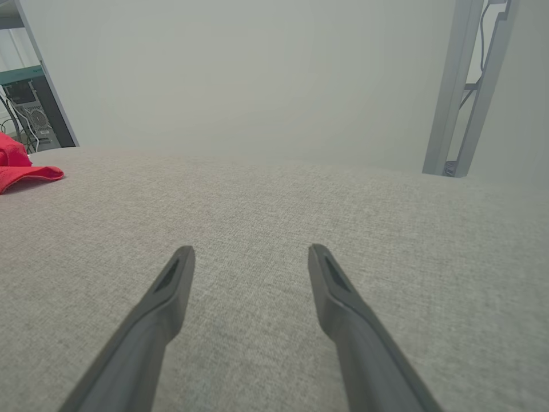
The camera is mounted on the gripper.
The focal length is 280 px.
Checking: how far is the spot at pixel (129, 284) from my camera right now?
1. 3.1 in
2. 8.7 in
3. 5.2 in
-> 3
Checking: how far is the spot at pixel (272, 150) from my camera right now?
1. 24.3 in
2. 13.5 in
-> 1
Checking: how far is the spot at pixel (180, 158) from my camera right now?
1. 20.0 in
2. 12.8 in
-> 2
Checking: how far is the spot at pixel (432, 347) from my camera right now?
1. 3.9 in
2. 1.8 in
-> 1
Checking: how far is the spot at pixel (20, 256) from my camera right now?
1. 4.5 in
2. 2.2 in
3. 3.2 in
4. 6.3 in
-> 4
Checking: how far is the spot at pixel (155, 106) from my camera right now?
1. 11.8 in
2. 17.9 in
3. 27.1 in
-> 3
